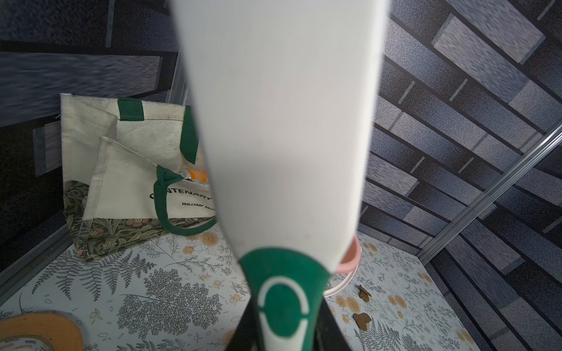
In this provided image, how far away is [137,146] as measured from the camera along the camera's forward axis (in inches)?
14.66

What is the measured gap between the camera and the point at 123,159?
273 mm

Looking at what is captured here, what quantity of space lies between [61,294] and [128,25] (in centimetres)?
40.9

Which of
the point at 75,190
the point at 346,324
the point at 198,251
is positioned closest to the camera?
the point at 75,190

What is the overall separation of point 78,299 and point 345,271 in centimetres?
41.3

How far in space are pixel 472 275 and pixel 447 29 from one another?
0.834 m

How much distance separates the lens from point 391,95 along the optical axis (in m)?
0.649

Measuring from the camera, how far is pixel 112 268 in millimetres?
337

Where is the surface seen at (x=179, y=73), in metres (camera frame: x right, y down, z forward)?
(-0.299, -0.272, 0.566)

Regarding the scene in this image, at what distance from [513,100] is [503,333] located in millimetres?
727

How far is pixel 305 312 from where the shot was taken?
5.7 centimetres

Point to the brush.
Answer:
(279,121)

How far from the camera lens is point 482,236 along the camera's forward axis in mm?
787

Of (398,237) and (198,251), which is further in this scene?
(398,237)

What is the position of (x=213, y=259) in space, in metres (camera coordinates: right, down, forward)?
(-0.156, 0.175, 0.436)

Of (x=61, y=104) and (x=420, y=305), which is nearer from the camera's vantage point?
(x=61, y=104)

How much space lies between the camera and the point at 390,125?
694mm

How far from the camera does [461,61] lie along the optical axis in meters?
0.612
